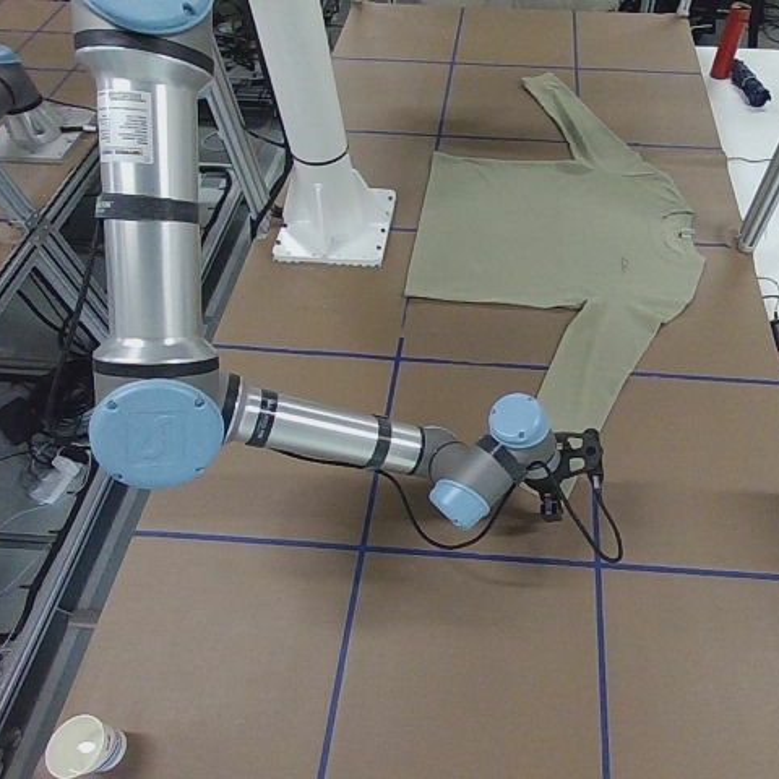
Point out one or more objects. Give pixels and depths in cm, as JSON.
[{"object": "white power strip", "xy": [51, 490], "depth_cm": 184.5}, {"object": "dark folded umbrella", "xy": [755, 93], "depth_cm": 196.8}, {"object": "red bottle", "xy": [735, 26], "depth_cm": 193.3}]
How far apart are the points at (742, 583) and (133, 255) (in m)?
0.981
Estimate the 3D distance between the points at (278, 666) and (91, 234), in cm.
67.2
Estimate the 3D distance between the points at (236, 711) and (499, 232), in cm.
111.4
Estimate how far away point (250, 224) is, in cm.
143.9
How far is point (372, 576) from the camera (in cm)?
99.6
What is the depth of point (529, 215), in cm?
151.6
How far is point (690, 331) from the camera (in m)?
1.302
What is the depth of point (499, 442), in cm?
79.8
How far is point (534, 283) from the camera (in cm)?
137.6
